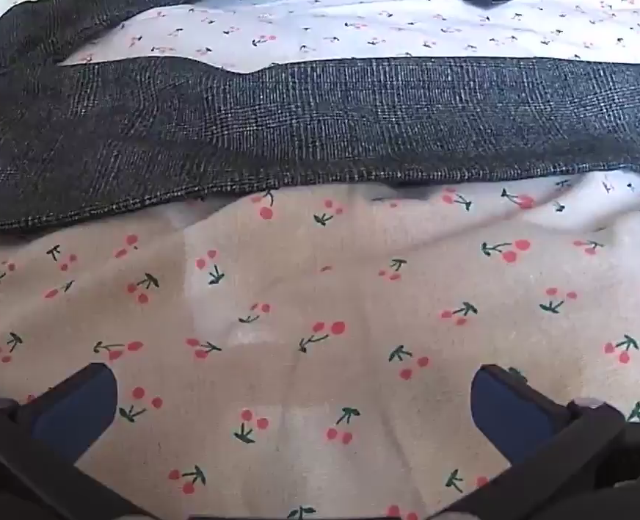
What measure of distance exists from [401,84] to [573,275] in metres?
0.151

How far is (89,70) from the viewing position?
32.2cm

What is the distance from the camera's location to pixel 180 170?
0.878 feet

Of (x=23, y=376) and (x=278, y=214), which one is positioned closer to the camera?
(x=23, y=376)

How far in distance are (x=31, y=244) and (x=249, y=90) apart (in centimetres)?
14.7

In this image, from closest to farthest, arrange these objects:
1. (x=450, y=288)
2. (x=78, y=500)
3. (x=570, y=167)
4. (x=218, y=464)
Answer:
(x=78, y=500)
(x=218, y=464)
(x=450, y=288)
(x=570, y=167)

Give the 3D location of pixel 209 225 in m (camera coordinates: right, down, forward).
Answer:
(-0.050, -0.015, 0.240)

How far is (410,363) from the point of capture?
0.192 meters

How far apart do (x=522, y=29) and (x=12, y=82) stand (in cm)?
39.3

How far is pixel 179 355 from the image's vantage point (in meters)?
0.201

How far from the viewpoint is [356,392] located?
18.7cm

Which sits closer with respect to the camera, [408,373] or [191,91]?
[408,373]

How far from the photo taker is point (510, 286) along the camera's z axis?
0.690 feet

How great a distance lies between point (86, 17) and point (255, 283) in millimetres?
335

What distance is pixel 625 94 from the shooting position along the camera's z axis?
299 mm

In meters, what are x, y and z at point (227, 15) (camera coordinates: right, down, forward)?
(-0.073, -0.195, 0.398)

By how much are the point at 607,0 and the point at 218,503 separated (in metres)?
0.562

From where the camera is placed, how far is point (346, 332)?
205 millimetres

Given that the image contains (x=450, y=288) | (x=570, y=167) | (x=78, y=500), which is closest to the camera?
(x=78, y=500)

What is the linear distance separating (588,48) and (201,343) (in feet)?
1.197

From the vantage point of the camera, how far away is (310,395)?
0.618 ft

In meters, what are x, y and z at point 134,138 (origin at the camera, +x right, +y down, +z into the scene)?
(-0.103, -0.067, 0.282)
